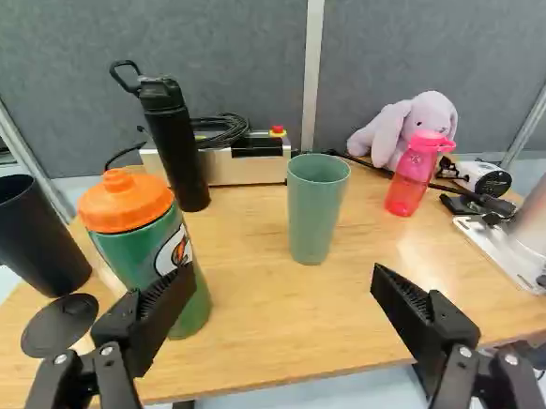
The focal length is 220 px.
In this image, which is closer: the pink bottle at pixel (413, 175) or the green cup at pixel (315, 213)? That's the green cup.
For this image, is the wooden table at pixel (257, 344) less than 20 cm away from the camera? No
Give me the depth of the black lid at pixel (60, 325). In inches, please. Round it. I'd say 12 in.
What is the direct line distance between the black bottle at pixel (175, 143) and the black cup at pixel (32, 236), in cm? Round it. About 25 cm.
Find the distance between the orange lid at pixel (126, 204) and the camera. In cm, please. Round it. I'd say 18 cm.
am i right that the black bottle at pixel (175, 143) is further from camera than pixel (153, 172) No
